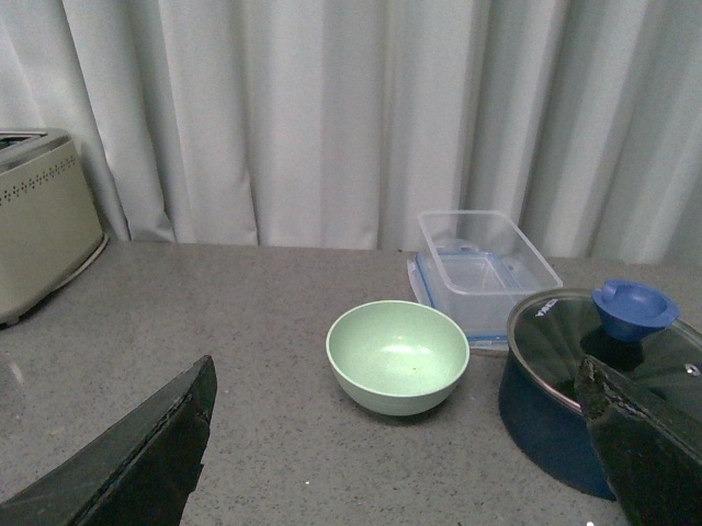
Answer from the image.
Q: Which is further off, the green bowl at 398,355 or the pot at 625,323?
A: The farther one is the green bowl.
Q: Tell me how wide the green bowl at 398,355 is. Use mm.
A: Probably around 131 mm.
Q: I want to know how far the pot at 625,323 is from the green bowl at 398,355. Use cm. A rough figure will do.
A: It comes to 22 cm.
